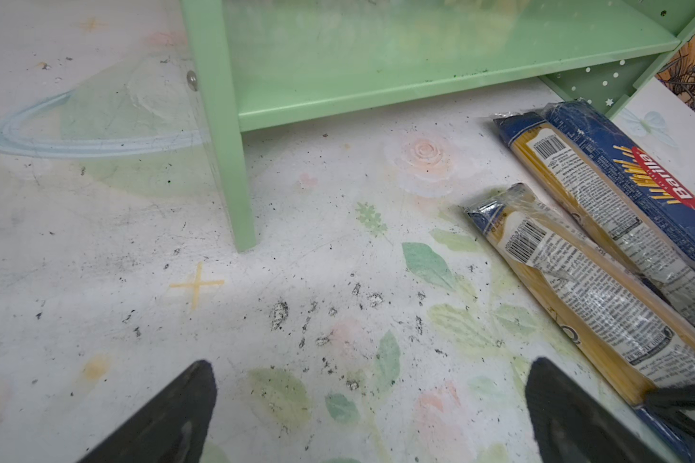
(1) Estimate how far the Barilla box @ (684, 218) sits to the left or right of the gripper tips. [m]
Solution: right: 0.318 m
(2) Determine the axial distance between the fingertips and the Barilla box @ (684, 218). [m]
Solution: 0.216 m
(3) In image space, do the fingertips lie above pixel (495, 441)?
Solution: yes
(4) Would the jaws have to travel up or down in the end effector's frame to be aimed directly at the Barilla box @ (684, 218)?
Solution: down
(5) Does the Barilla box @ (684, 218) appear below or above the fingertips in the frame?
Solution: above
